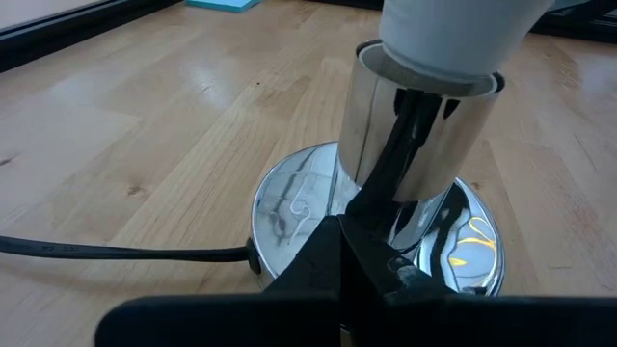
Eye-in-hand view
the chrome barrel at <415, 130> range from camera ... 8.4 centimeters
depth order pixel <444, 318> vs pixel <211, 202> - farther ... pixel <211, 202>
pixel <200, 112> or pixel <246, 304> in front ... pixel <246, 304>
